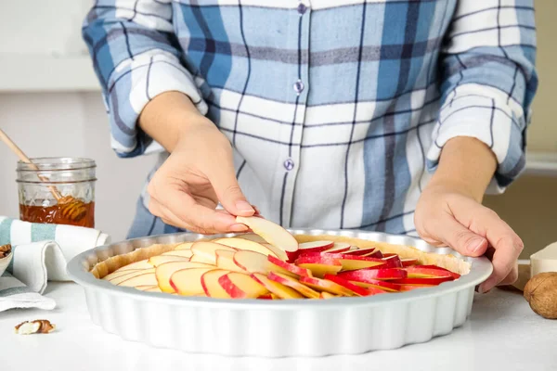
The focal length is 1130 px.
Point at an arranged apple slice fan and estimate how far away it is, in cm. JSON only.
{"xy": [278, 267], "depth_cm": 81.6}
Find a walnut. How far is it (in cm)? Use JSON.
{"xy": [35, 326], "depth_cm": 82.4}
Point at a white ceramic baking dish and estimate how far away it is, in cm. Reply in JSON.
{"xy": [276, 314], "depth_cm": 74.1}
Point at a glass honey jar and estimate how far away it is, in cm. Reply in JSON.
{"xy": [58, 191], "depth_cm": 115.7}
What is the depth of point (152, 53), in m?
1.19
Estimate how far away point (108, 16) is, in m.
1.27
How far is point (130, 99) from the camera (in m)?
1.16
